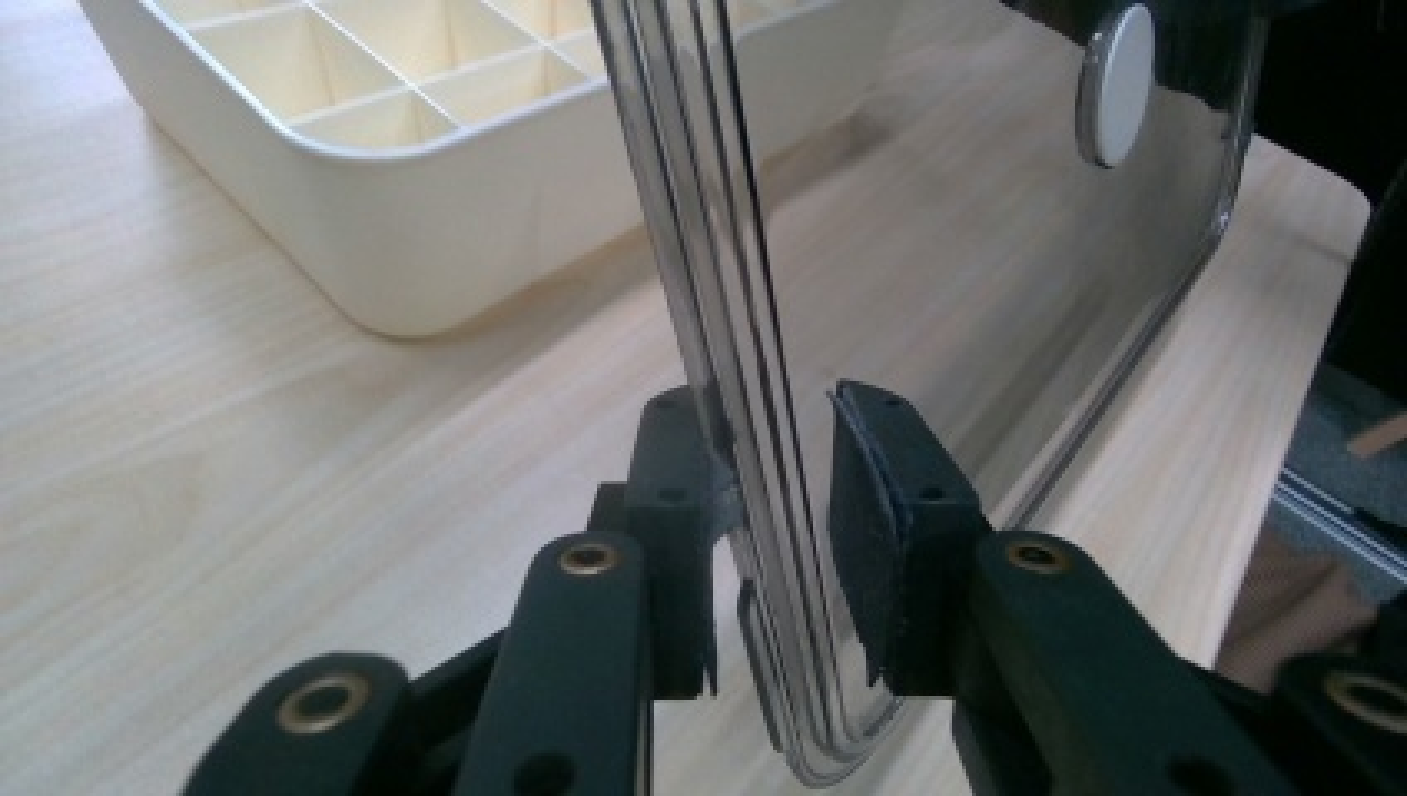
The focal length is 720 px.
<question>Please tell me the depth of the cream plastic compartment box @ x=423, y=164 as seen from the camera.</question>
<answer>0.179m</answer>
